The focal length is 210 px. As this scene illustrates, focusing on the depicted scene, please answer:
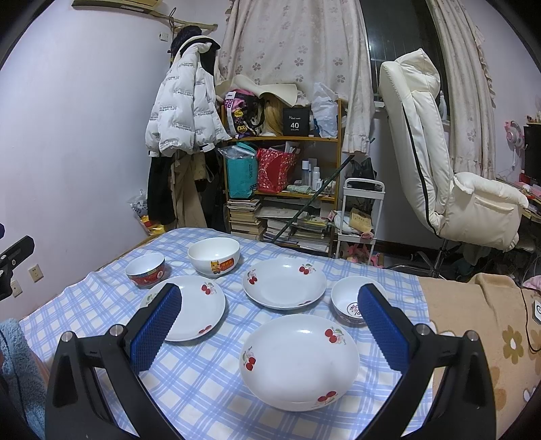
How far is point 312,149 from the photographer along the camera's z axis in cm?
126.2

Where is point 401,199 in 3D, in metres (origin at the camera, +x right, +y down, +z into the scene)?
(0.867, -0.167, 1.179)

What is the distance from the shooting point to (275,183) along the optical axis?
119.2cm

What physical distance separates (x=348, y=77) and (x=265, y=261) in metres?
1.20

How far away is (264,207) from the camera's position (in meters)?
1.33

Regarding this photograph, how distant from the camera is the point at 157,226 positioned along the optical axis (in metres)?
1.27

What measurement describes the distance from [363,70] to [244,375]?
1.30 m

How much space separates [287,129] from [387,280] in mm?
926

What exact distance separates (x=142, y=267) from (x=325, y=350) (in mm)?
482

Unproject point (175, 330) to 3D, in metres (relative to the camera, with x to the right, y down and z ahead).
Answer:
(-0.182, 0.205, 0.336)

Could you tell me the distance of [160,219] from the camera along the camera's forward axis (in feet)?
4.06

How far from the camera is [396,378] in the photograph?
0.726 feet

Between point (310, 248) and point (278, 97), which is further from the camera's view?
point (310, 248)

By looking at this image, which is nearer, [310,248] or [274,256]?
[274,256]

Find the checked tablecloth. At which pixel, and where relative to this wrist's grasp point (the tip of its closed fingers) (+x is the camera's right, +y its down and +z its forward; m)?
(203, 379), offset (-0.107, 0.209, 0.122)

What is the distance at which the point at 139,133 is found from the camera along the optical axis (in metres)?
1.17

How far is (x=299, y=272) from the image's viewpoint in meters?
0.51
